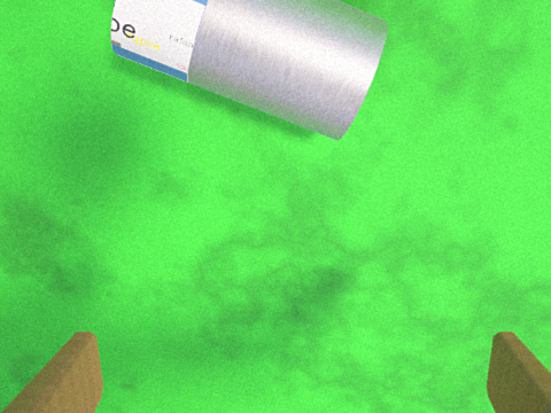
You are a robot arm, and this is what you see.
Comparing how far the battery at <261, 53> and the spot at <313, 193> are from the camera, the nearer is the battery at <261, 53>.
From the viewpoint of this photo, the spot at <124, 163> is 184 millimetres away.
Relative to the camera, the spot at <121, 273> sits at a depth of 207 millimetres.
Out of the spot at <187, 119> and the spot at <71, 279>, the one further from the camera is the spot at <71, 279>.
The spot at <82, 67> lies at roughly 169 millimetres from the camera.
Between the spot at <82, 67> and the battery at <261, 53>, the distance is 68 millimetres.
The z-distance from the camera to the spot at <85, 309> is 218 millimetres.
